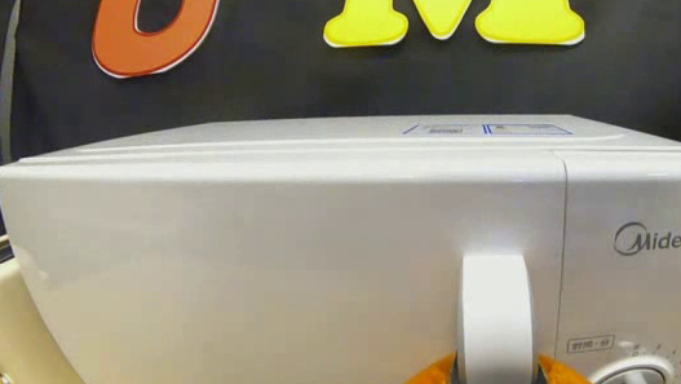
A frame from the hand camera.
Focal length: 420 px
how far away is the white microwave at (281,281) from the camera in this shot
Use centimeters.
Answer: about 14.2 centimeters
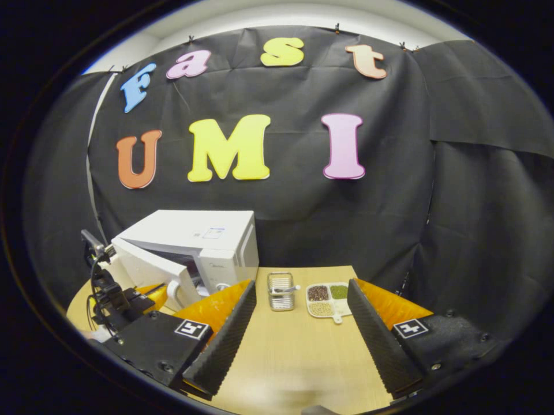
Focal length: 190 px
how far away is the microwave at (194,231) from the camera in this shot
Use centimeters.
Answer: about 49.3 centimeters
